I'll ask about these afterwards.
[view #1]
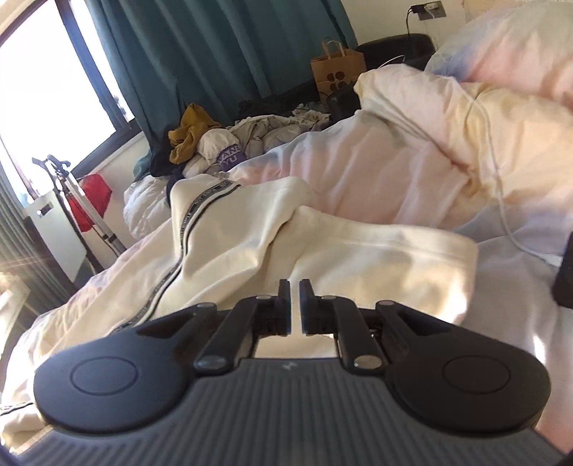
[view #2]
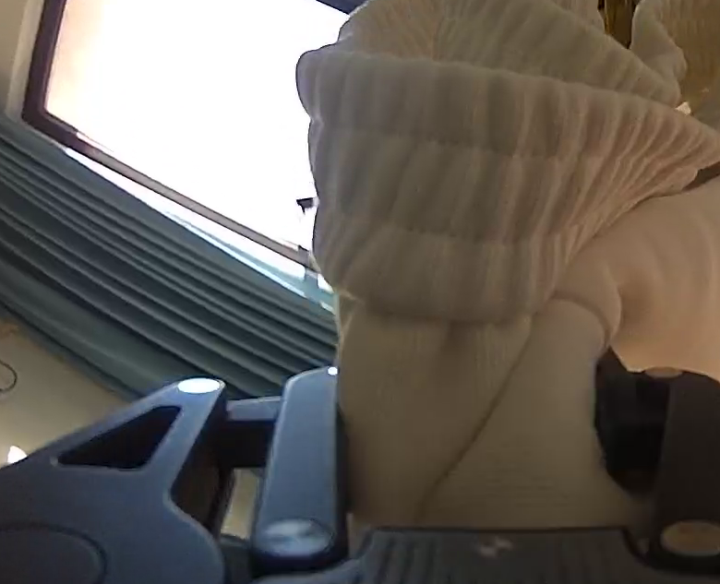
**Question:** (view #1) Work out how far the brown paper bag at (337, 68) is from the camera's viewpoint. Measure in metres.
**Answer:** 1.254 metres

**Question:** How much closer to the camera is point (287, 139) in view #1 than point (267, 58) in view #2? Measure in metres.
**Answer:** 1.029 metres

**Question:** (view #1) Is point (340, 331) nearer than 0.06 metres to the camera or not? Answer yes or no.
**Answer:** No

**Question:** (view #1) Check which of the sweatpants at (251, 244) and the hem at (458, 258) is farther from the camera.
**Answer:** The sweatpants

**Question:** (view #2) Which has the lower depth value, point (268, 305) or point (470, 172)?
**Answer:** Point (470, 172)

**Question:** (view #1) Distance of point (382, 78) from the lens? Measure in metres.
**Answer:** 0.520 metres

